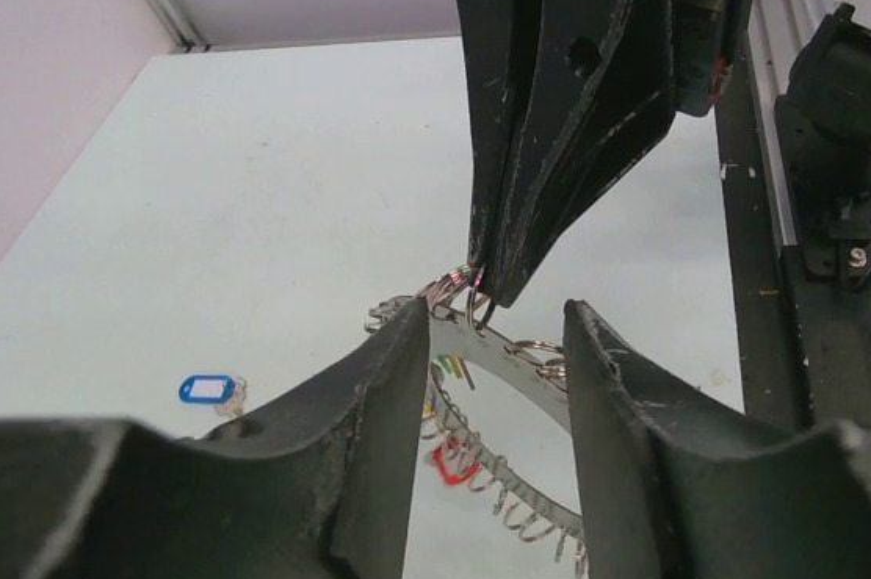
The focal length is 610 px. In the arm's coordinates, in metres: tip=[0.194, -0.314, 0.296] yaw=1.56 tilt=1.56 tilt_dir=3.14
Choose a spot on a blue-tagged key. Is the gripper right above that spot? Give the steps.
Blue-tagged key: pixel (201, 388)
Spot straight below the gripper: (521, 393)
Error right in the image ≈ -0.289 m
Error up in the image ≈ 0.133 m
Image right, in the arm's axes = (cos(yaw), sin(yaw)) = (cos(1.56), sin(1.56)) = (0.011, 1.000)
Image up, in the arm's axes = (-sin(yaw), cos(yaw)) = (-1.000, 0.011)
Move = error right · image right + error up · image up = -0.289 · (0.011, 1.000) + 0.133 · (-1.000, 0.011) = (-0.136, -0.288) m
Target = tip + move = (0.194, -0.314) + (-0.136, -0.288) = (0.058, -0.602) m
Distance to move = √((-0.136)² + (-0.288)²) = 0.318 m
Lined up (within 0.02 m)? 0.318 ≥ 0.02, so no
